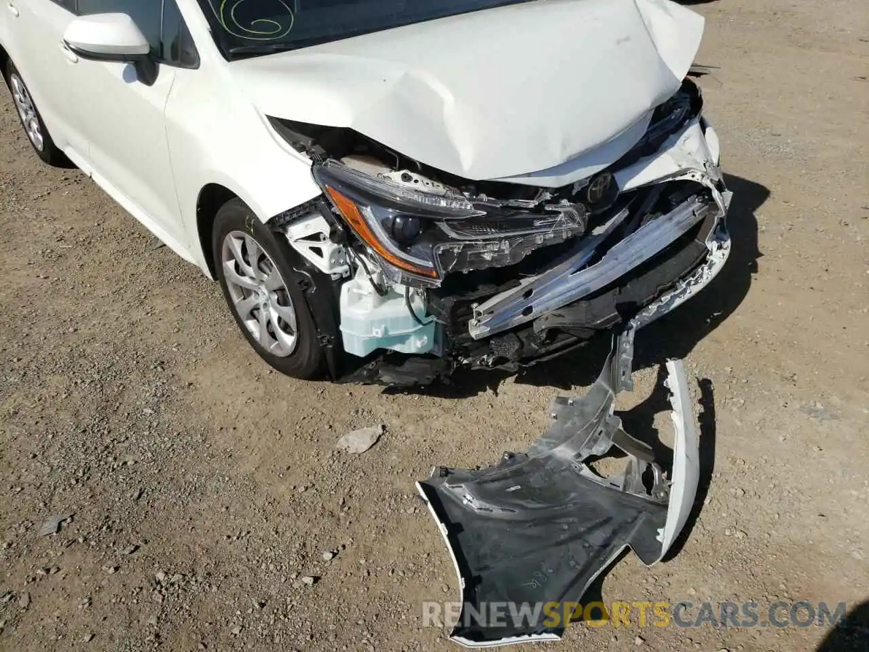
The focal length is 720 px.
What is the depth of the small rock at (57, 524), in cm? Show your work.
Edge pixels: (42, 536), (66, 513)
True size ≈ 12.5 cm
Size in pixels = √((66 − 42)² + (536 − 513)²) = 33 px
Distance = focal length × true size ÷ size in pixels = 720 × 12.5 ÷ 33 = 272.7 cm
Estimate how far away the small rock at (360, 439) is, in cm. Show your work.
Edge pixels: (336, 446), (383, 433)
True size ≈ 20.7 cm
Size in pixels = √((383 − 336)² + (446 − 433)²) = 49 px
Distance = focal length × true size ÷ size in pixels = 720 × 20.7 ÷ 49 = 304.2 cm
